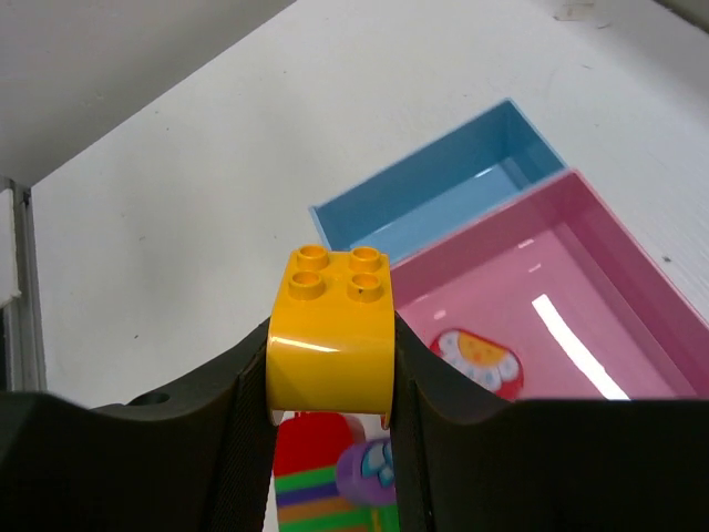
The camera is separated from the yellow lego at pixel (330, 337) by 10.7 centimetres.
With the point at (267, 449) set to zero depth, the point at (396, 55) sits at 35.1 centimetres.
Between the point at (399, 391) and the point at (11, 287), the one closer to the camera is the point at (399, 391).
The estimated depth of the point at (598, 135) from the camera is 35.3 centimetres.
